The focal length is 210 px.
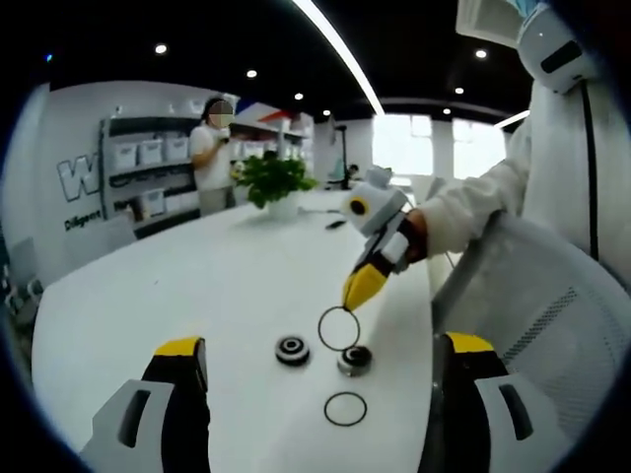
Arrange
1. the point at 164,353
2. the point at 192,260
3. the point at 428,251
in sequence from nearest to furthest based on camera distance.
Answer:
the point at 164,353, the point at 428,251, the point at 192,260

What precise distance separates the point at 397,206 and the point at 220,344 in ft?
1.004

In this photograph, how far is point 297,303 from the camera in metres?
0.352

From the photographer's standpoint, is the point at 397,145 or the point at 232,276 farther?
the point at 397,145

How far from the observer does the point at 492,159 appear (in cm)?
362.9

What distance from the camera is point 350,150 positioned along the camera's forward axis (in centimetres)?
497.5

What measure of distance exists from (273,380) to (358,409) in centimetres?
10.1

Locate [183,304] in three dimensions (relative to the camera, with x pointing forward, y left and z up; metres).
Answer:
(0.334, 0.266, -0.120)

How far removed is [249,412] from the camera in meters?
0.156

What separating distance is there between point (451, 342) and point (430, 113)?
5.793 m

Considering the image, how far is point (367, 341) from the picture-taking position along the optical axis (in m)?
0.260

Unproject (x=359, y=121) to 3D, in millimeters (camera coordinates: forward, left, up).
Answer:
(4720, -1006, 3110)

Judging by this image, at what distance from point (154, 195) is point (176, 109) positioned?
101.1 cm

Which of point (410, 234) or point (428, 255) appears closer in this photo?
point (410, 234)

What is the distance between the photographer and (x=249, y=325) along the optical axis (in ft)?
0.962

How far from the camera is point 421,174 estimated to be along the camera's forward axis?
4.523m

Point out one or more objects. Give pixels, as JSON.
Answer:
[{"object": "rubber ring", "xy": [338, 329]}]

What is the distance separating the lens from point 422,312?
0.303m
